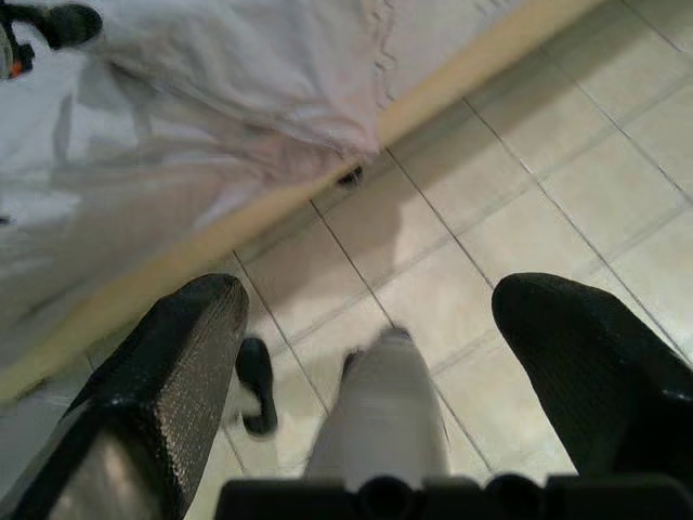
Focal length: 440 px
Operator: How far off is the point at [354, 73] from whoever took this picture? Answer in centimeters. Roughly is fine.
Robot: About 43 centimeters.
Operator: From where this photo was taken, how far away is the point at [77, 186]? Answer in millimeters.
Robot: About 432 millimeters.
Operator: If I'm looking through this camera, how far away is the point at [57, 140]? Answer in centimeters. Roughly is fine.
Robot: About 43 centimeters.
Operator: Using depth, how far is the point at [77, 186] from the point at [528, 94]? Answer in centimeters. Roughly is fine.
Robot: About 79 centimeters.
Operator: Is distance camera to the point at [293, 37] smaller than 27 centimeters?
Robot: No.
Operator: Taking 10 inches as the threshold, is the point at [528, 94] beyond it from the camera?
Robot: Yes.
